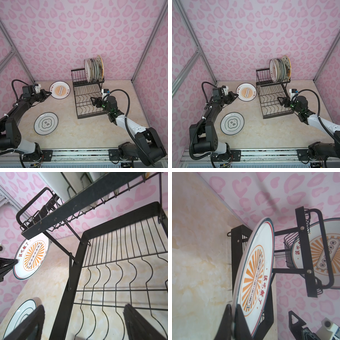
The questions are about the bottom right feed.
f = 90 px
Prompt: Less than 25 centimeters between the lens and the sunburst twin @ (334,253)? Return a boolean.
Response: False

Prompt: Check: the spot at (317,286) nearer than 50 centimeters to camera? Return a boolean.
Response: True

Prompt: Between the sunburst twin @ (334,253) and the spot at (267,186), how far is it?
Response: Roughly 29.2 centimeters in a straight line.

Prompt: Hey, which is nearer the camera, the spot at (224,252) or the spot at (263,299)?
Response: The spot at (263,299), I think.

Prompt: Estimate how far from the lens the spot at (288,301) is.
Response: It's roughly 87.7 centimeters from the lens.

